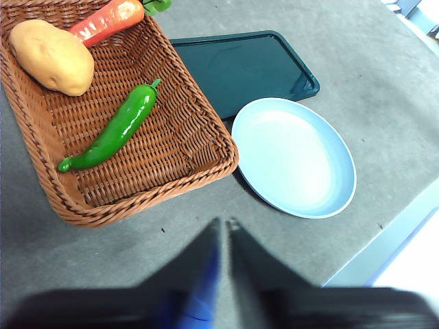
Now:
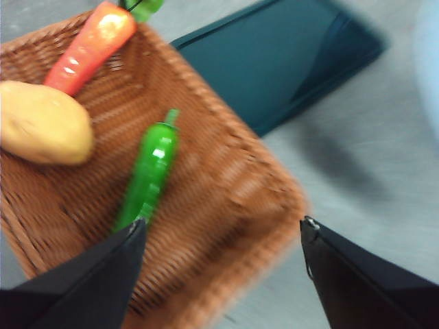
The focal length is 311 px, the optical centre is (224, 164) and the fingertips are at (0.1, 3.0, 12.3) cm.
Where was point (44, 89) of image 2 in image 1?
[69, 34]
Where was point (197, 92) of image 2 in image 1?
[178, 70]
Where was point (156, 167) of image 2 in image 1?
[136, 112]
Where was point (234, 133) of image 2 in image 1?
[198, 103]
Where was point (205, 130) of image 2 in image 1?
[177, 99]
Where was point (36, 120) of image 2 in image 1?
[59, 51]
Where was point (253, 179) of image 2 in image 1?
[203, 137]
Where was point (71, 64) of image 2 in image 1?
[89, 26]
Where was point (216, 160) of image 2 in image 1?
[179, 121]
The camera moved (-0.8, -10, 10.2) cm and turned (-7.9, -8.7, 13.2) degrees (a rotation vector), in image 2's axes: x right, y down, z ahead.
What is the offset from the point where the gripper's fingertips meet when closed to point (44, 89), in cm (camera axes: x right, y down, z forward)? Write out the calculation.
In image 1: (69, 34)
Lens distortion: small
Corrected for the turn = (69, 34) rotated by (7.9, 8.7, -13.2) degrees = (87, 26)
Shift in y = 26 − 89 = -63 px
Pixels from centre = 26 − 164 = -138 px
Depth = (focal length × move down − pixels from centre × move ahead) ÷ shift = (311 × (-10) − (-138) × 10.2) ÷ (-63) = (-3110 − (-1407.6)) ÷ (-63) = -1702.4 ÷ (-63) = 27.0 cm
Right of the camera = (x − centre x) × depth ÷ focal length = (44 − 224) × 27.0 ÷ 311 = -15.6 cm
Down from the camera = (y − centre y) × depth ÷ focal length = (89 − 164) × 27.0 ÷ 311 = -6.5 cm
From the fingertips = (right, down, depth) − fingertips = (-15.6, -6.5, 27.0) − (0.1, 3.0, 12.3) = (-15.7, -9.5, 14.7) cm
Is that point where the fingertips would close? no
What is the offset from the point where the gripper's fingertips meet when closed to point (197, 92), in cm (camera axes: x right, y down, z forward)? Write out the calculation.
In image 1: (178, 70)
Lens distortion: small
Corrected for the turn = (178, 70) rotated by (7.9, 8.7, -13.2) degrees = (198, 31)
Shift in y = 31 − 92 = -61 px
Pixels from centre = 31 − 164 = -133 px
Depth = (focal length × move down − pixels from centre × move ahead) ÷ shift = (311 × (-10) − (-133) × 10.2) ÷ (-61) = (-3110 − (-1356.6)) ÷ (-61) = -1753.4 ÷ (-61) = 28.7 cm
Right of the camera = (x − centre x) × depth ÷ focal length = (197 − 224) × 28.7 ÷ 311 = -2.5 cm
Down from the camera = (y − centre y) × depth ÷ focal length = (92 − 164) × 28.7 ÷ 311 = -6.6 cm
From the fingertips = (right, down, depth) − fingertips = (-2.5, -6.6, 28.7) − (0.1, 3.0, 12.3) = (-2.6, -9.6, 16.4) cm
Is that point where the fingertips would close? no
